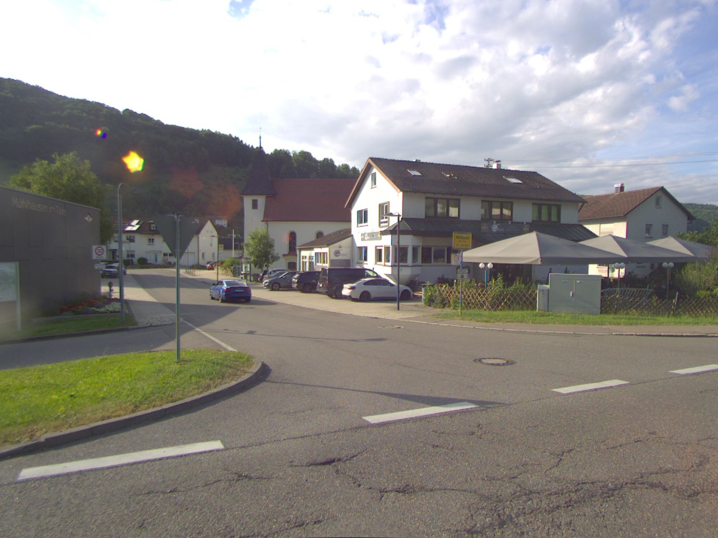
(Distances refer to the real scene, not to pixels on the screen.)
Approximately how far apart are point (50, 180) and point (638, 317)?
196 ft

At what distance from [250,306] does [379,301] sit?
711cm

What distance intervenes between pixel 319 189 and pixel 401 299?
43.0m

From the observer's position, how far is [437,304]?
22134 millimetres

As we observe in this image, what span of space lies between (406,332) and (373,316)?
5.16 metres

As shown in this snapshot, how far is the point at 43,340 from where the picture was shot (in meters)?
12.9

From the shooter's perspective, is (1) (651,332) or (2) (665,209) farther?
(2) (665,209)

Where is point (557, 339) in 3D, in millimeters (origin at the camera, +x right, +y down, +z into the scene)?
(4921, 1680, 11023)

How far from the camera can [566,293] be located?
1785cm

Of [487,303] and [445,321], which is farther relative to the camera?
[487,303]

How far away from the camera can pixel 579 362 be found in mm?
7967

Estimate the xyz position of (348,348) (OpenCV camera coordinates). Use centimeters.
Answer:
(-25, 166, 961)

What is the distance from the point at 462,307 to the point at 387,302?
6003mm

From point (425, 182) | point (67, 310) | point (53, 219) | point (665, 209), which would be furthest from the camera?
point (665, 209)

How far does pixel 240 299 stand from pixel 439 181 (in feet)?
54.1

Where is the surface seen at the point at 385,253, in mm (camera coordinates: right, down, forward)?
(1805, -1056, 30868)

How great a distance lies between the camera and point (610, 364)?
7719 millimetres

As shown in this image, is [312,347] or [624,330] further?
[624,330]

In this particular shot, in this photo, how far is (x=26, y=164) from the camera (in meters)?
57.4

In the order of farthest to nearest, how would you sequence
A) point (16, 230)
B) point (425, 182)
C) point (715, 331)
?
point (425, 182) → point (16, 230) → point (715, 331)

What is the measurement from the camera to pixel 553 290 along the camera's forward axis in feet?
59.3

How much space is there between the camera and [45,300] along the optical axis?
17.9m

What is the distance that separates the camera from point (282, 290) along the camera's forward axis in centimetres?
3297
